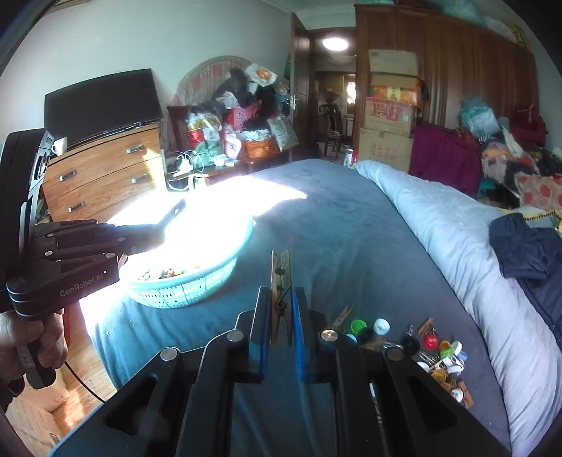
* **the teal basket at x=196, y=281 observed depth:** 12.3 inches
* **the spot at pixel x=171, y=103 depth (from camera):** 51.5 inches
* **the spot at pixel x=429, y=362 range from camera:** 10.4 inches
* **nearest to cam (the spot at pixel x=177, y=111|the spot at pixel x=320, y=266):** the spot at pixel x=320, y=266
